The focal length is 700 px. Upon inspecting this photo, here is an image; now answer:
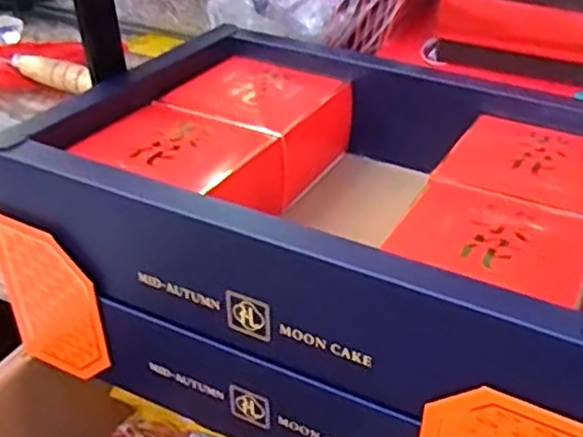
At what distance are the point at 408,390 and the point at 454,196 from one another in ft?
0.40

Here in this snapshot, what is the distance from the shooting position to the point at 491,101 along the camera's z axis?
50.6cm

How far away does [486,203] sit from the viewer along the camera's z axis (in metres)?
0.39

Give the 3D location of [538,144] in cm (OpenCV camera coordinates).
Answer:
(16.2, -4.8, 45.0)

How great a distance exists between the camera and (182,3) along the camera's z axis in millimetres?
735

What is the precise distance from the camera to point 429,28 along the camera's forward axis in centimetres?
58.9

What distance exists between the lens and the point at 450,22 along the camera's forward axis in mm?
545

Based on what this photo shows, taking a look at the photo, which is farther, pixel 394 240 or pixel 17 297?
pixel 17 297

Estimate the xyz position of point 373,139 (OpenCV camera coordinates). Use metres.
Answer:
(0.066, -0.063, 0.560)

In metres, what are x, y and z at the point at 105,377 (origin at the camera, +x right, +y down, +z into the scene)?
(-0.123, 0.106, 0.464)

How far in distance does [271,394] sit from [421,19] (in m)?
0.35

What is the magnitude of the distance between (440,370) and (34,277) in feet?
0.85

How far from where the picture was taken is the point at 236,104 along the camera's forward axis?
50.9 cm

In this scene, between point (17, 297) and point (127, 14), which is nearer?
point (17, 297)

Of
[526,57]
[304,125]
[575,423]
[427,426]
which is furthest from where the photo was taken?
[526,57]

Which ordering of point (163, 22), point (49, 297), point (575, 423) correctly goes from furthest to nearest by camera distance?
1. point (163, 22)
2. point (49, 297)
3. point (575, 423)

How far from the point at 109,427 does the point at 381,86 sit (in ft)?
1.20

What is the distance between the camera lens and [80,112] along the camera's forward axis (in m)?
0.45

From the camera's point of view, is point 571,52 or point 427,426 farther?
point 571,52

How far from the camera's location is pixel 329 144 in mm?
542

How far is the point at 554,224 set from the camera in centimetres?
37.3

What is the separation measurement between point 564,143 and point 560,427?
0.22 meters

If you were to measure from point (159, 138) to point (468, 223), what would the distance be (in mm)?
204
